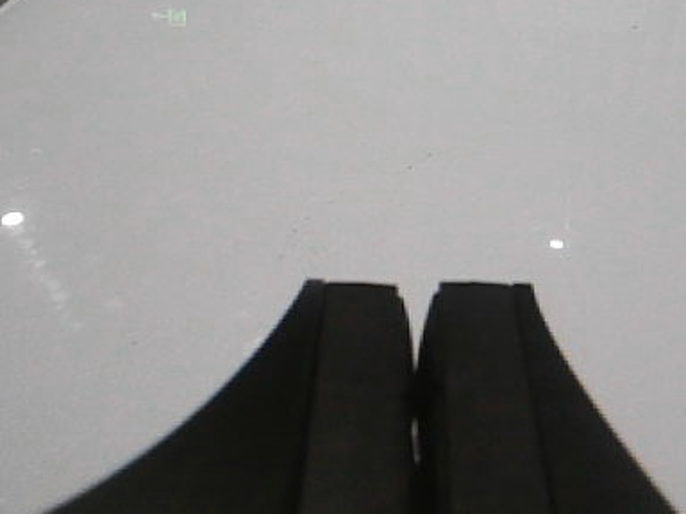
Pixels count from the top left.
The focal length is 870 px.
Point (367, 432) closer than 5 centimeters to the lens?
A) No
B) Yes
A)
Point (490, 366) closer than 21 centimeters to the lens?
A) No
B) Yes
B)
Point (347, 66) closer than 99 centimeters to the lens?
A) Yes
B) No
A)
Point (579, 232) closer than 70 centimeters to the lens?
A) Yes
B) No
A)
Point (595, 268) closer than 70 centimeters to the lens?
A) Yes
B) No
A)
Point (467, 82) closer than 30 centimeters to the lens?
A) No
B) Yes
A)
